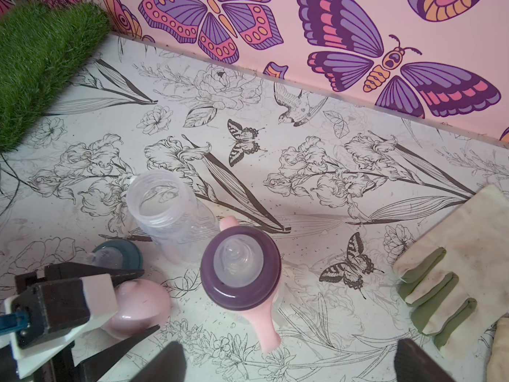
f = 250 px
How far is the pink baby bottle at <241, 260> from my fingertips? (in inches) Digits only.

4.2

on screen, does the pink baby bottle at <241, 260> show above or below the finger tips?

above

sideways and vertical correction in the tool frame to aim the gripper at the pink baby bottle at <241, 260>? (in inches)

left by 1.5, down by 1.1

